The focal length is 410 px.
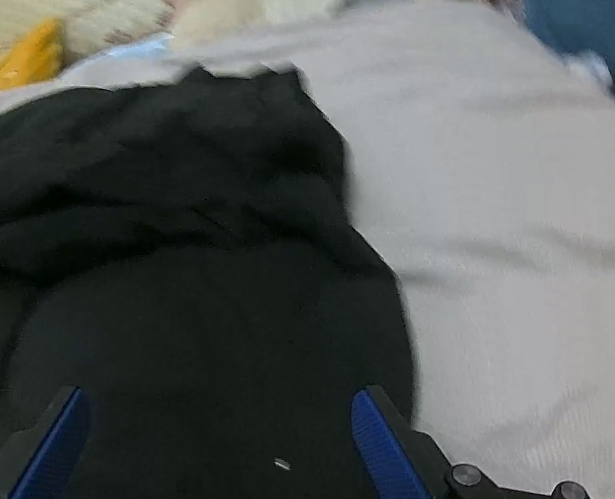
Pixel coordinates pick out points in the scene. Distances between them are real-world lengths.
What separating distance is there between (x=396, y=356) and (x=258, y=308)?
0.10 m

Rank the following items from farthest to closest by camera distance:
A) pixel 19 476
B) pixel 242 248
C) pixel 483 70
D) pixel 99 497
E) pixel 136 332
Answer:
pixel 483 70 → pixel 242 248 → pixel 136 332 → pixel 99 497 → pixel 19 476

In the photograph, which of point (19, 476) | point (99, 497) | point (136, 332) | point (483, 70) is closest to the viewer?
point (19, 476)

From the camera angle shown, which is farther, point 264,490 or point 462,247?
point 462,247

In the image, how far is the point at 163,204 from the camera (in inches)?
10.48

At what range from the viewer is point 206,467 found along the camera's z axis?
0.20m

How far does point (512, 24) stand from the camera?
2.299 feet

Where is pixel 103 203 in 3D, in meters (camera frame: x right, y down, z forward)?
(-0.144, -0.035, 0.267)

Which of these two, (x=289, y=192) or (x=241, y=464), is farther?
(x=289, y=192)

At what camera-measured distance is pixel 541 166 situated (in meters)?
0.39

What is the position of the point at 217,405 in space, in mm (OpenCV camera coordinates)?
(-50, 91, 225)

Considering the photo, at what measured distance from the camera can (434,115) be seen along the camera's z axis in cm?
46.7

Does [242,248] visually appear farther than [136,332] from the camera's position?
Yes

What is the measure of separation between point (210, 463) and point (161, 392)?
56 millimetres

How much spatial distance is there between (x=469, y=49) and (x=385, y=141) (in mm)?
322

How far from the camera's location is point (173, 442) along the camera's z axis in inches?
8.17

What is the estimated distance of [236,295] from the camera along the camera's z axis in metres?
0.27

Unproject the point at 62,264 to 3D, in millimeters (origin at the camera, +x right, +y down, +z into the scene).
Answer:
(-186, 9, 275)

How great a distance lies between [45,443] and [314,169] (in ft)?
0.86

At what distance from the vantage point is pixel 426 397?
0.789ft

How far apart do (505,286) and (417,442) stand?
241mm

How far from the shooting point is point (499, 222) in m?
0.34

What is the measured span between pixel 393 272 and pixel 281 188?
9.6 centimetres
